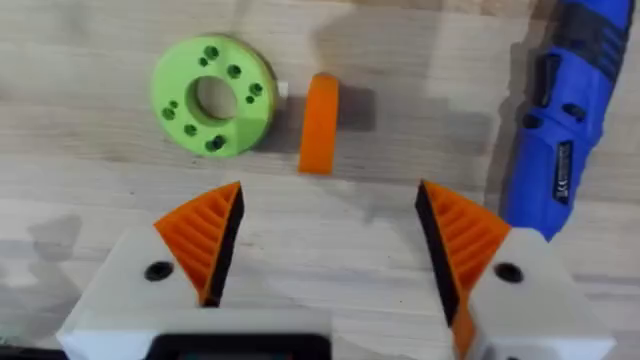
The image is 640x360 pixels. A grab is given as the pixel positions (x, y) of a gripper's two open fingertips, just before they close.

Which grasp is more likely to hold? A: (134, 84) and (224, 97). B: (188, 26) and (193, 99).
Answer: A

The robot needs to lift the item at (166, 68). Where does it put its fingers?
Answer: [[165, 34], [215, 93]]

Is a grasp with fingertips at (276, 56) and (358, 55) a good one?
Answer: No

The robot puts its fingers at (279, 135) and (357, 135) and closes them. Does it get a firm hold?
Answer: Yes

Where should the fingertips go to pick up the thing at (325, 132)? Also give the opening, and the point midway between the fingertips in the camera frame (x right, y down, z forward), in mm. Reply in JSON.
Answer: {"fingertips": [[286, 121], [352, 128]], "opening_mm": 41, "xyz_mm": [-3, -30, 227]}

